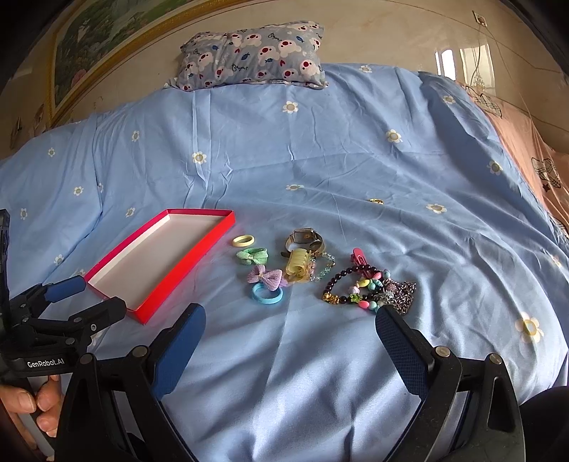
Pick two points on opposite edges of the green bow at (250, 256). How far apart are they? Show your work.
True size: about 4.8 cm
Edges: (235, 256), (268, 256)
Size in the image = 268 - 235 = 33 px
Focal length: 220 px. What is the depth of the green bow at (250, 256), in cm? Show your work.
Depth = focal length * true size / size in the image = 220 * 4.8 / 33 = 32.0 cm
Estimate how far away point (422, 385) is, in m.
0.06
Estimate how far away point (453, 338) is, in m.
0.15
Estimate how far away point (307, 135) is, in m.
0.58
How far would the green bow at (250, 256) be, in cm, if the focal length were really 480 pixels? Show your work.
Depth = focal length * true size / size in the image = 480 * 4.8 / 33 = 69.8 cm
